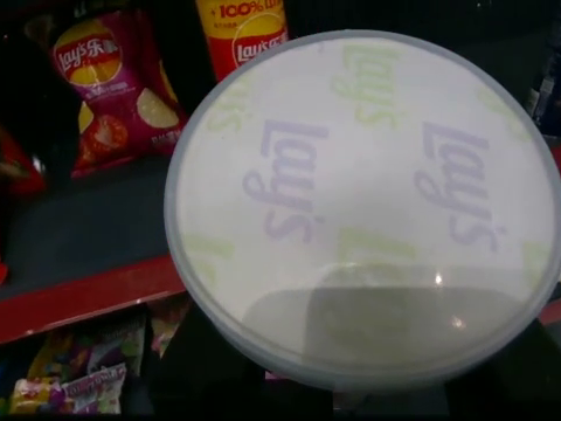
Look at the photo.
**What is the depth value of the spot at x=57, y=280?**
35.2 centimetres

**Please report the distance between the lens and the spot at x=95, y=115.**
46.3 centimetres

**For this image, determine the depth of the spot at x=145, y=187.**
44.8 centimetres

